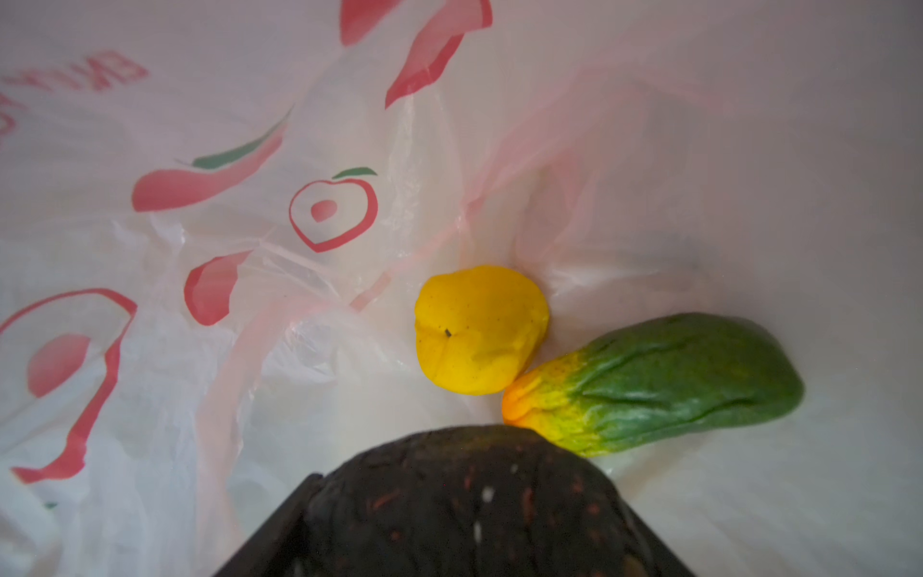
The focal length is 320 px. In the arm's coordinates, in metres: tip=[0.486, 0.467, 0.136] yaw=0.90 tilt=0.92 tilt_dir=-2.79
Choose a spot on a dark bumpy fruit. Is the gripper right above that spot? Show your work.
Dark bumpy fruit: at (464, 489)
Spot straight below the gripper: (584, 416)
Error right in the picture ≈ 0.021 m, ignoring height (the point only appears left of the landing spot because of the viewpoint)
Error up in the picture ≈ 0.014 m, ignoring height (the point only appears below the landing spot because of the viewpoint)
Picture right, in the arm's axes = (cos(yaw), sin(yaw)) = (cos(0.90), sin(0.90)) = (0.622, 0.783)
Picture up, in the arm's axes = (-sin(yaw), cos(yaw)) = (-0.783, 0.622)
Move = error right × picture right + error up × picture up = 0.021 × (0.622, 0.783) + 0.014 × (-0.783, 0.622) = (0.002, 0.025) m
Goal = tip + move = (0.486, 0.467) + (0.002, 0.025) = (0.488, 0.492) m
Length of the move = √(0.002² + 0.025²) = 0.025 m
Lined up (within 0.02 m)? 0.025 ≥ 0.02, so no
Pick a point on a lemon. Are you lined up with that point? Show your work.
Lemon: at (480, 330)
Spot straight below the gripper: (584, 416)
Error right in the picture ≈ -0.052 m
Error up in the picture ≈ 0.033 m
Picture right, in the arm's axes = (cos(yaw), sin(yaw)) = (cos(0.90), sin(0.90)) = (0.622, 0.783)
Picture up, in the arm's axes = (-sin(yaw), cos(yaw)) = (-0.783, 0.622)
Move = error right × picture right + error up × picture up = -0.052 × (0.622, 0.783) + 0.033 × (-0.783, 0.622) = (-0.058, -0.020) m
Goal = tip + move = (0.486, 0.467) + (-0.058, -0.020) = (0.428, 0.447) m
Length of the move = √((-0.058)² + (-0.020)²) = 0.061 m
Lined up (within 0.02 m)? 0.061 ≥ 0.02, so no
